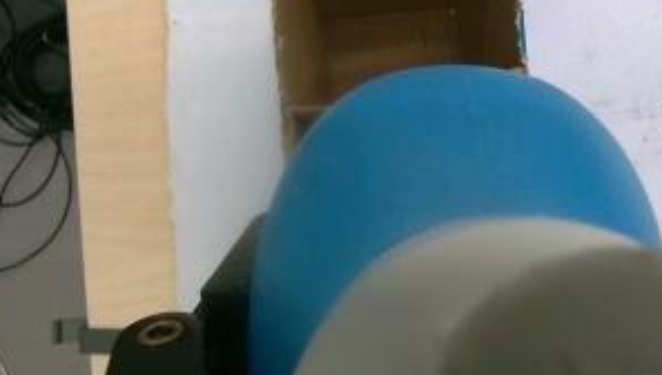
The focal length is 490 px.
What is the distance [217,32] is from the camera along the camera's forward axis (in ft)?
1.257

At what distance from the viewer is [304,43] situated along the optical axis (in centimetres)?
26.1

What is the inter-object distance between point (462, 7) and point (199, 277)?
27.3 centimetres

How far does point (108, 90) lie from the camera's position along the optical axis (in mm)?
410

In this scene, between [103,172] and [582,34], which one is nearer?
[582,34]

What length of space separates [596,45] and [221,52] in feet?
0.911

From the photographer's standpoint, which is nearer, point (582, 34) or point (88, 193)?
point (582, 34)

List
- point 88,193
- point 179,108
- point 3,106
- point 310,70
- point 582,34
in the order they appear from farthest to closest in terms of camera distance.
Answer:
point 3,106 → point 88,193 → point 179,108 → point 582,34 → point 310,70

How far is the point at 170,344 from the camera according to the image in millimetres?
79

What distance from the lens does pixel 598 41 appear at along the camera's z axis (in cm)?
33.6

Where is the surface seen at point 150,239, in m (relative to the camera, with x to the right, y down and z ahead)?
(-0.142, 0.042, 0.400)

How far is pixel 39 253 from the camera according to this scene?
1129 mm

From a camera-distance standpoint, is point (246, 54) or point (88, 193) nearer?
point (246, 54)

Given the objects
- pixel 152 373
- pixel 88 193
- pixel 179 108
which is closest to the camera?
pixel 152 373

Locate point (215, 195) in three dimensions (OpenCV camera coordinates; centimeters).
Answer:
(-8.7, 0.6, 37.9)

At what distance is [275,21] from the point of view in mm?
199

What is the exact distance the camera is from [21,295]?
113.5 centimetres

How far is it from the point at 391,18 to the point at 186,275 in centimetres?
24.7

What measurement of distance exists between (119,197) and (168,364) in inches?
14.25

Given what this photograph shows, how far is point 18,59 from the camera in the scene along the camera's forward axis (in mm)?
1092

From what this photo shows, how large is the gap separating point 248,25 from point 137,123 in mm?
119

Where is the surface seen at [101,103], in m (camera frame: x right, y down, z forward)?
(-0.182, -0.066, 0.411)

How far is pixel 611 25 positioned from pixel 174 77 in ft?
1.074
